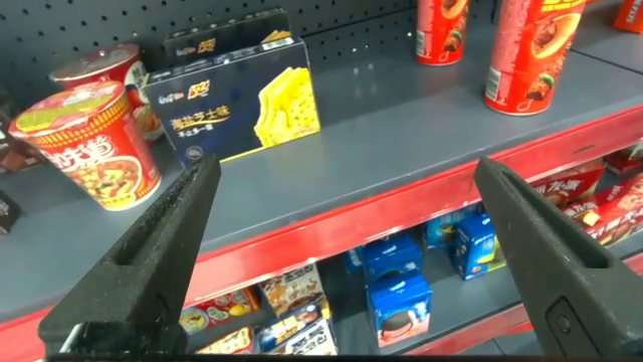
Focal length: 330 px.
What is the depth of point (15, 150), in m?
0.408
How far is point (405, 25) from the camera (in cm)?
52.3
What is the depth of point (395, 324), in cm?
54.3
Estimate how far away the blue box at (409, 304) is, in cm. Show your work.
True size ~ 10.2 cm
Endpoints: (371, 316), (431, 298)
Size in pixels = sqrt((431 - 371)**2 + (316 - 298)**2) = 63 px
Distance = focal length * true size / size in pixels = 330 * 10.2 / 63 = 53.4 cm
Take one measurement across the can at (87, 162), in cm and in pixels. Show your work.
True size ~ 11.6 cm
Endpoints: (60, 93), (106, 208)
Size in pixels = sqrt((106 - 60)**2 + (208 - 93)**2) = 124 px
